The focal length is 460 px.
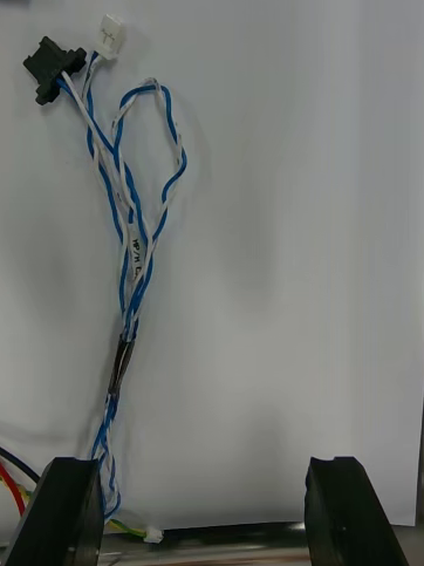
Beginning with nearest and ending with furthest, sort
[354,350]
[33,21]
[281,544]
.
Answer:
[33,21]
[354,350]
[281,544]

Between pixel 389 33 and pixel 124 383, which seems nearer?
pixel 389 33

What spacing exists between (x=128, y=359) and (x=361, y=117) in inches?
3.62

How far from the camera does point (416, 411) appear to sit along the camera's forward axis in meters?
0.151

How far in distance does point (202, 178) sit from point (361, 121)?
0.042 metres

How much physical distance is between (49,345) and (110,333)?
18 millimetres

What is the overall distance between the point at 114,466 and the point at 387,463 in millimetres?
91

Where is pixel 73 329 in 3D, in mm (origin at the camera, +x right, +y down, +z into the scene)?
(-40, 13, 133)

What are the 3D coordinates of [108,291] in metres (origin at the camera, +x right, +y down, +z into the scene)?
(-0.029, 0.002, 0.128)

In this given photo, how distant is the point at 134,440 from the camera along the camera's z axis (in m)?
0.151

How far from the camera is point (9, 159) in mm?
112

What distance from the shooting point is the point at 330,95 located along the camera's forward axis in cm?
11.0

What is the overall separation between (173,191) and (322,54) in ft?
0.160

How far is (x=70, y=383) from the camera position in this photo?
0.141 metres

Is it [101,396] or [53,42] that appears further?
[101,396]

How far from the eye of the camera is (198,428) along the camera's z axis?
150 mm

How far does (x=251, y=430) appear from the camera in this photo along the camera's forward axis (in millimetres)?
151

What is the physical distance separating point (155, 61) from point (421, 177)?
2.91 inches

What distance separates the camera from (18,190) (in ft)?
0.377

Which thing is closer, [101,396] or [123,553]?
[101,396]

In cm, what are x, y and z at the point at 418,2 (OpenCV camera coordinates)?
(4.8, -6.5, 10.2)

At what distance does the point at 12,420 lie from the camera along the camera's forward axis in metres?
0.145

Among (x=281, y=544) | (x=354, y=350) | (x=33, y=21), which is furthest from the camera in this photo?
(x=281, y=544)
